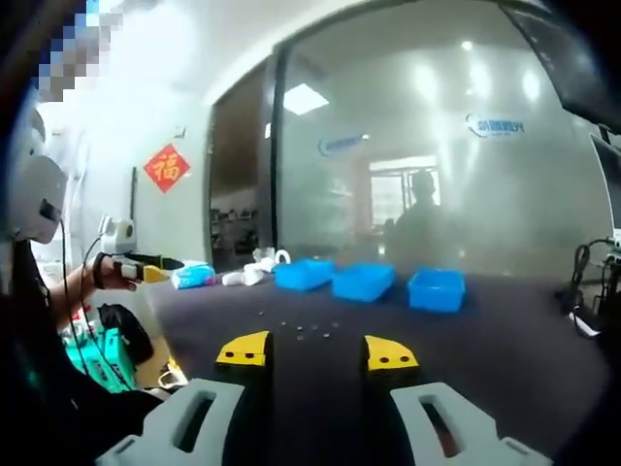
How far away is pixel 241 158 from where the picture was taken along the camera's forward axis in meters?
1.35

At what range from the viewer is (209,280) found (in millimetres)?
568

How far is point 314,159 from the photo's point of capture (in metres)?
0.90

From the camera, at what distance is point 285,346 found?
0.884ft

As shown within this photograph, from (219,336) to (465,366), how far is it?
14.15 inches

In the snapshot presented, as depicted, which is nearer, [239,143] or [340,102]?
[340,102]

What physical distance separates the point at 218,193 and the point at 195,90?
3.825 feet

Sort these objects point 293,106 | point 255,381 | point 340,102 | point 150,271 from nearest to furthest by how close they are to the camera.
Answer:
1. point 255,381
2. point 150,271
3. point 340,102
4. point 293,106

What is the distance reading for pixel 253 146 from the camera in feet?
4.10

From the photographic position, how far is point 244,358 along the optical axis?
2.86 inches

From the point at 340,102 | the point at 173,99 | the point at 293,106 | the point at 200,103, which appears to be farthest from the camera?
the point at 200,103

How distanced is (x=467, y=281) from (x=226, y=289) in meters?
0.71

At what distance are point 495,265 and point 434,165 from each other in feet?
1.34

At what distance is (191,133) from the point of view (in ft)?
4.67

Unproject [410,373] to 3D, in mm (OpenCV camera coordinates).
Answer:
(36, 53, 64)

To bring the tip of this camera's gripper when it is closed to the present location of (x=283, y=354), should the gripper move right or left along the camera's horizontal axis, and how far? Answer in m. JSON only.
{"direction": "left", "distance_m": 0.062}

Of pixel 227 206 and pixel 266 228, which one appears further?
pixel 227 206

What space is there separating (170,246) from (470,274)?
196.5 centimetres

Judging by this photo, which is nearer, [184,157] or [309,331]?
[309,331]

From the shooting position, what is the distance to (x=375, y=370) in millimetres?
70

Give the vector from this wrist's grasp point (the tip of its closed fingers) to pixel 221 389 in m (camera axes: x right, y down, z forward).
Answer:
(-0.045, -0.004, -0.077)

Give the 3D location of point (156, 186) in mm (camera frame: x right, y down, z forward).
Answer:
(-1367, -436, 1264)

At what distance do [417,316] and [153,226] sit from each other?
1836 mm

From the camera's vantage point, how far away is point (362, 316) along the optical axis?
36.3 cm

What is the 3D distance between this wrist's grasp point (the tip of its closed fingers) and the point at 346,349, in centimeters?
16.5

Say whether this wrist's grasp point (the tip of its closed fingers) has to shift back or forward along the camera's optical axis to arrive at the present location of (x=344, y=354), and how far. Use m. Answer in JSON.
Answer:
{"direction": "forward", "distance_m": 0.117}

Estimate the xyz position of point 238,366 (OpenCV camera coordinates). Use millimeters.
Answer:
(-34, 52, 67)
